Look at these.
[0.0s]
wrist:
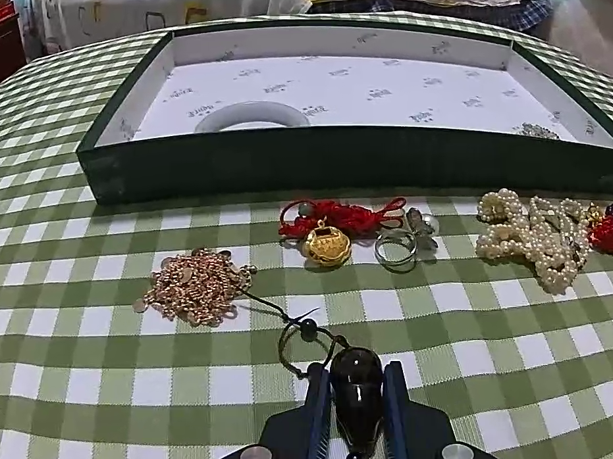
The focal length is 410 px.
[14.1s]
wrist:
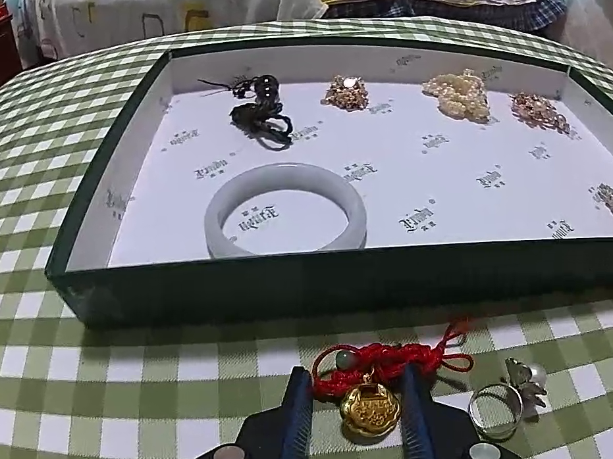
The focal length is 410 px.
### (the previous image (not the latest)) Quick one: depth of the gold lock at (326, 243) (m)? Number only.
0.162

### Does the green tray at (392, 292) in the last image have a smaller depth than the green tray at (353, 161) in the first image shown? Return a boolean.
True

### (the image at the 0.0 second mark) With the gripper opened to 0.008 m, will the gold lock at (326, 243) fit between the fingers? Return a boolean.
False

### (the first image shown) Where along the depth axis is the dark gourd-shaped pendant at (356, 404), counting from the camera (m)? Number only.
0.114

